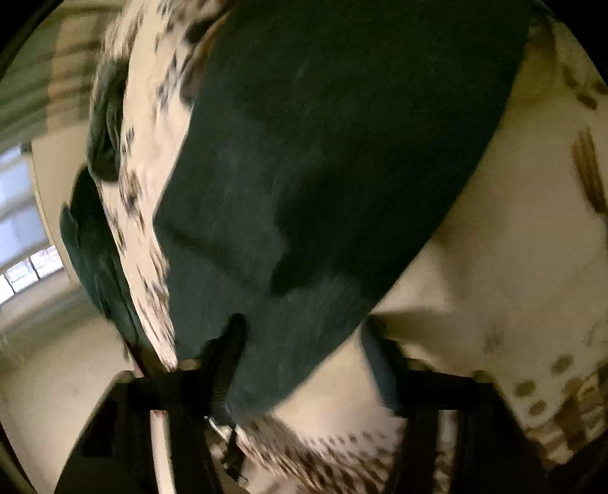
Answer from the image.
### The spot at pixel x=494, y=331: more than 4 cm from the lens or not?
Yes.

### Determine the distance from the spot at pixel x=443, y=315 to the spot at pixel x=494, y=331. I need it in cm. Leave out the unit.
2.9

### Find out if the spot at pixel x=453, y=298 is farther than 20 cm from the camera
No.

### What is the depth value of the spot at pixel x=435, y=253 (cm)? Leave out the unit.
8.8

